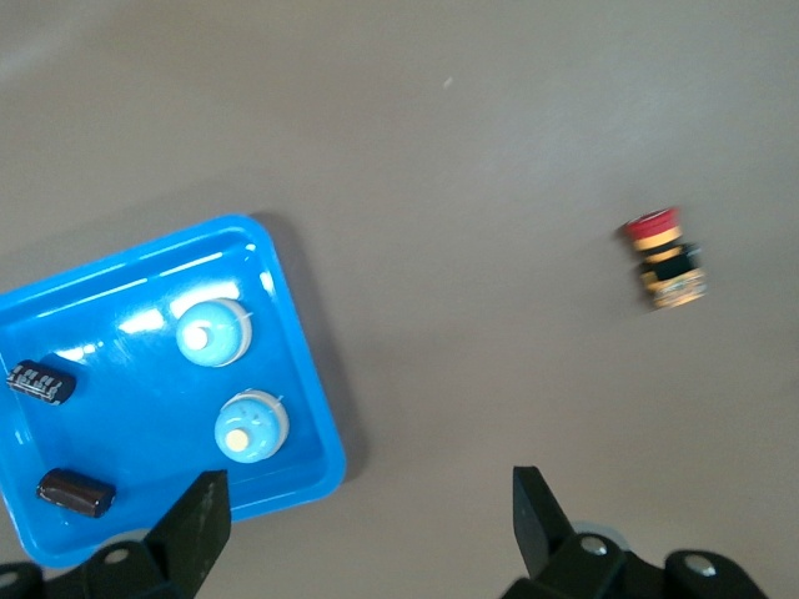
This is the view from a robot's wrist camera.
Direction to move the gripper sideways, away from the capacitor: right.
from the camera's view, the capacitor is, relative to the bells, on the left.
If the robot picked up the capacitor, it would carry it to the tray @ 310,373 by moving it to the right in the frame.
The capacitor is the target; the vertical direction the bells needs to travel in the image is down.
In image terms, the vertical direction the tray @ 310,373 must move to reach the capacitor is down.
